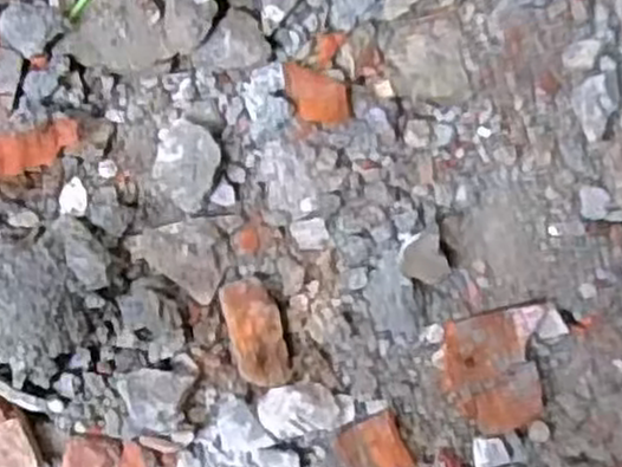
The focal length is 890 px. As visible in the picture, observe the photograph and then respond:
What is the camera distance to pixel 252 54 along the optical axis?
847 millimetres

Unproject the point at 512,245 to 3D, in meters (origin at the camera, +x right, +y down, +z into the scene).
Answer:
(0.190, 0.010, 0.889)

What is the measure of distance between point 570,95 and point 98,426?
550mm

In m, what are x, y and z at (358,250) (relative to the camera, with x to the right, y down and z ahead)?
(0.044, 0.015, 0.864)

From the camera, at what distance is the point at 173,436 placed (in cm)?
81.8

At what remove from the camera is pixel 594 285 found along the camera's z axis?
0.901 m

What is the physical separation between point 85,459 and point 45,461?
0.123 feet

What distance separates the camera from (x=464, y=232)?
897 millimetres

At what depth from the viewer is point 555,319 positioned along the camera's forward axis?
2.904ft

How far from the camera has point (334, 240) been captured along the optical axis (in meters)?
0.866

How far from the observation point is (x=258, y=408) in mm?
822

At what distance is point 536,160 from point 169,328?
389 mm

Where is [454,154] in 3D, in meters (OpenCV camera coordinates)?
(0.138, -0.078, 0.892)

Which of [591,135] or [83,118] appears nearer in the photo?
[83,118]

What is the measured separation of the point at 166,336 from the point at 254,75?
0.264 m

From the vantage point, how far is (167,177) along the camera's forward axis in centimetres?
83.3

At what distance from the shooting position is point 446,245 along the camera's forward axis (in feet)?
2.947

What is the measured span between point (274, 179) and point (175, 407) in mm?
235

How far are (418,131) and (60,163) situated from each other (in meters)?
0.345
